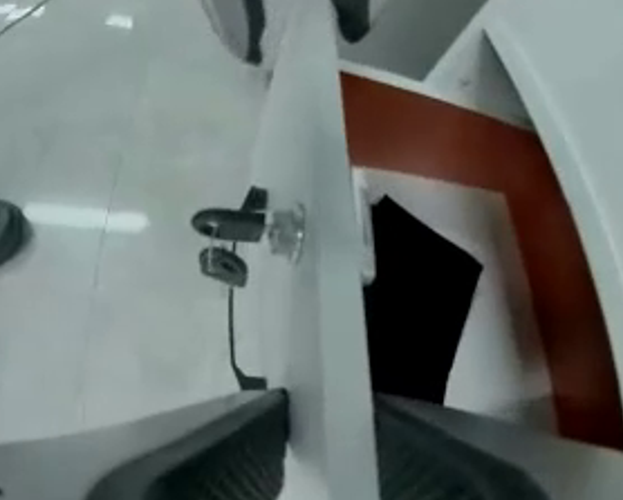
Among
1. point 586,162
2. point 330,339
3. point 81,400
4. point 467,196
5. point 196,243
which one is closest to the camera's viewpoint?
point 330,339

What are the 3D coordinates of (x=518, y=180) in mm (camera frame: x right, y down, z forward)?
(219, -72, 316)

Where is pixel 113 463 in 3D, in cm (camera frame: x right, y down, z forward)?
(-4.0, 4.3, 5.8)

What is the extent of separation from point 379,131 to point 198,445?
0.25m

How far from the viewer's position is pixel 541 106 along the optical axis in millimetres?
142

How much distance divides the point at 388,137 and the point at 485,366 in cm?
21.5

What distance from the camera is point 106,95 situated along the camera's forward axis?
58.2 centimetres

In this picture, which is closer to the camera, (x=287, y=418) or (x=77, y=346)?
(x=287, y=418)

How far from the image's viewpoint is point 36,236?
1.521ft

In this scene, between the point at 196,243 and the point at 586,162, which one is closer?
the point at 586,162

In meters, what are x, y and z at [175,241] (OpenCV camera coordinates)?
(-0.220, -0.013, 0.531)

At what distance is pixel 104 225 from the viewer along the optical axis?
0.50 m

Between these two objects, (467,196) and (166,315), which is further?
(166,315)

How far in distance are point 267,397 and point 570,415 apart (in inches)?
11.99

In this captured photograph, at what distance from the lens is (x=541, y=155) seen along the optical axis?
0.930 ft

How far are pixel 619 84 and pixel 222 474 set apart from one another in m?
0.20

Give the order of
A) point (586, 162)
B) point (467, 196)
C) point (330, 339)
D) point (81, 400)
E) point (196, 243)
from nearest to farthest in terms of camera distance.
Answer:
point (330, 339) → point (586, 162) → point (467, 196) → point (81, 400) → point (196, 243)

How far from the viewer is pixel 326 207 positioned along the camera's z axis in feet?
0.36

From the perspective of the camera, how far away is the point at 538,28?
0.14m

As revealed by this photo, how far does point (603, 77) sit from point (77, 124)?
736 mm

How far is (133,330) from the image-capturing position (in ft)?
1.53

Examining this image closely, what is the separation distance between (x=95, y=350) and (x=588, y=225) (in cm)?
56.0

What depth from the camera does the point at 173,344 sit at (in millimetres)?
476
